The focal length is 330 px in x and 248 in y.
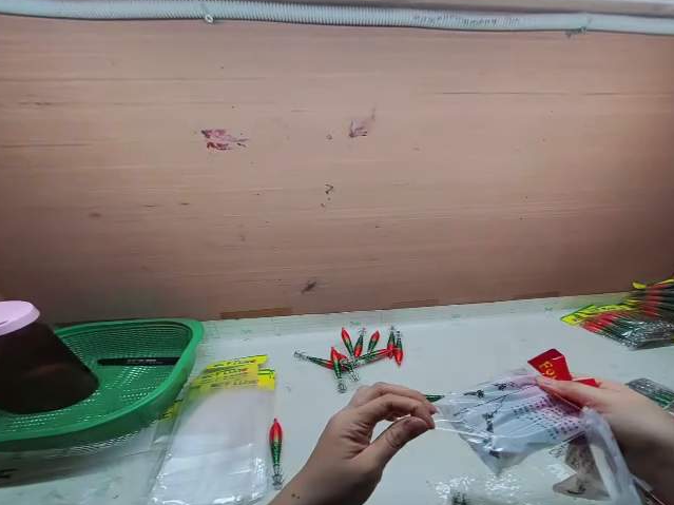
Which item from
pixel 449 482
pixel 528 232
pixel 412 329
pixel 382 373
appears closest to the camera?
pixel 449 482

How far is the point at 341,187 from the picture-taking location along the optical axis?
496 mm

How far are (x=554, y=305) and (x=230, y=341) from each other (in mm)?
666

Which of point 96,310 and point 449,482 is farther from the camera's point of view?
point 96,310

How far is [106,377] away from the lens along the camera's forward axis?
56.1 centimetres

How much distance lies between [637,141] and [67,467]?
94.9 cm

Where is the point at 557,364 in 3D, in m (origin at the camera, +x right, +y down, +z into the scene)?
(0.203, 0.135, 0.262)

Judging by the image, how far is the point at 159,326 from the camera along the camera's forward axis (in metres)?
0.586

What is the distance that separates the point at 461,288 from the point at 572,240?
221mm

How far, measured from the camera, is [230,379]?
19.34 inches

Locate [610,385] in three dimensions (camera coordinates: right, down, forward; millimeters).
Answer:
(226, 143, 225)

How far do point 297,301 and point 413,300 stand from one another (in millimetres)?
216

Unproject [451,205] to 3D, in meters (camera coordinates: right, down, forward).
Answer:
(0.177, -0.093, 0.511)

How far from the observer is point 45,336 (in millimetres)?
508

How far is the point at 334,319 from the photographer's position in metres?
0.650

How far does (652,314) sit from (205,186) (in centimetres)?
81.6

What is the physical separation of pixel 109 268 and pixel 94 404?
0.274 meters

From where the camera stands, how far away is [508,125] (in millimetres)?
457

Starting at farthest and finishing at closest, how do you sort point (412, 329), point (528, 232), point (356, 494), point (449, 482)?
point (412, 329) > point (528, 232) > point (449, 482) > point (356, 494)

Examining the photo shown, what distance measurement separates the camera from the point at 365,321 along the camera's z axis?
638mm

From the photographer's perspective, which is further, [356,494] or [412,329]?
[412,329]

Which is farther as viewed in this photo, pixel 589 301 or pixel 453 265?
pixel 589 301

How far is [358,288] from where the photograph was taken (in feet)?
1.927
